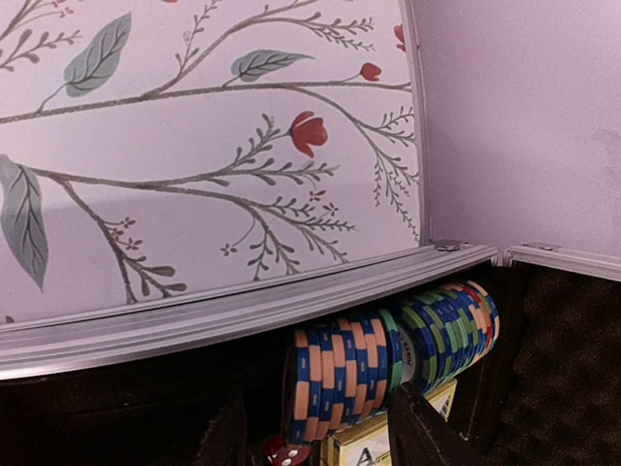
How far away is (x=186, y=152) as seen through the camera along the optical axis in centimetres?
9.4

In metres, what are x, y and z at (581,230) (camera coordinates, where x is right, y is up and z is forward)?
(0.139, 0.000, 0.131)

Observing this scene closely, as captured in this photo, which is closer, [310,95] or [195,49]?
[195,49]

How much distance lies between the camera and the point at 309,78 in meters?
0.112

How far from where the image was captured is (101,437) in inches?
3.17

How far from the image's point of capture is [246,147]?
10.4 centimetres

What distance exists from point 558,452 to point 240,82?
22.3 centimetres

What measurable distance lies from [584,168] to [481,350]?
0.106m

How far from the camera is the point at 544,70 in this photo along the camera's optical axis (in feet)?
0.435

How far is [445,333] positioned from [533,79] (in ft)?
0.476

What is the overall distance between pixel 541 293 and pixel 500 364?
40 millimetres

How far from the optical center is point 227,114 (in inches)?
3.91

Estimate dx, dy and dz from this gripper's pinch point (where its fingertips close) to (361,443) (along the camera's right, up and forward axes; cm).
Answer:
(1.7, -2.6, 1.1)

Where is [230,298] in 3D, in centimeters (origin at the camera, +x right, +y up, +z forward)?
(-2.5, -2.0, 9.6)

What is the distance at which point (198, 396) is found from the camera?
9.8cm

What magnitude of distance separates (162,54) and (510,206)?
18.7 cm

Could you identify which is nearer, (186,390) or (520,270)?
(186,390)

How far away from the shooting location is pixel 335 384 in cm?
8.8

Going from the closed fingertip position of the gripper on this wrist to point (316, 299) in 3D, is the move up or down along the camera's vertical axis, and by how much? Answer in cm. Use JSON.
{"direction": "up", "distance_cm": 3.3}

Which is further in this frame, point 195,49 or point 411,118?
point 411,118

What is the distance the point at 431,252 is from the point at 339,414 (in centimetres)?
7.9

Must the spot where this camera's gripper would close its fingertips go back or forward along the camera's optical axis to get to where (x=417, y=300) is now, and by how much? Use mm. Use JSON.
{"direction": "forward", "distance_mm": 20}

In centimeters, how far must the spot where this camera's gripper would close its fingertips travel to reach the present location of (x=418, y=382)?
3.5

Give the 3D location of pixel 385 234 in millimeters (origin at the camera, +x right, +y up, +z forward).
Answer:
(31, -1, 138)

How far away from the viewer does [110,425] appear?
0.082m
